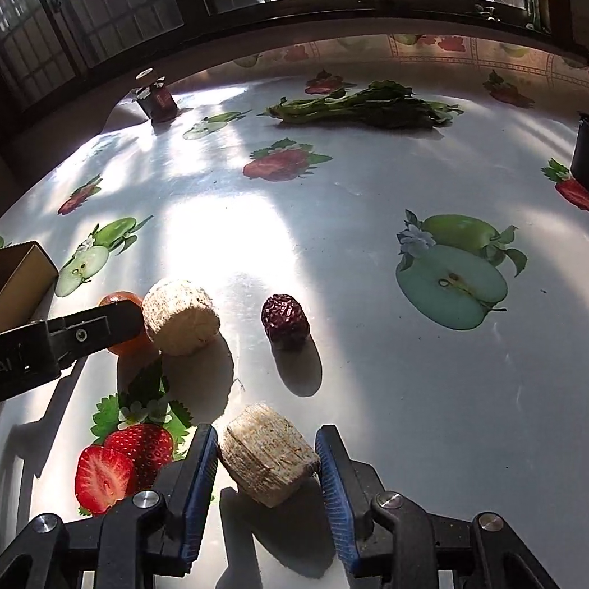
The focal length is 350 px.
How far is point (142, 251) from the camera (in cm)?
23.3
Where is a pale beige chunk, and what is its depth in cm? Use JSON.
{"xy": [275, 465], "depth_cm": 10.0}
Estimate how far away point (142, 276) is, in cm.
21.5
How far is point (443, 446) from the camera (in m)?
0.113
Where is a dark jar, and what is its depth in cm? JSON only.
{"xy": [160, 101], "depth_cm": 46.2}
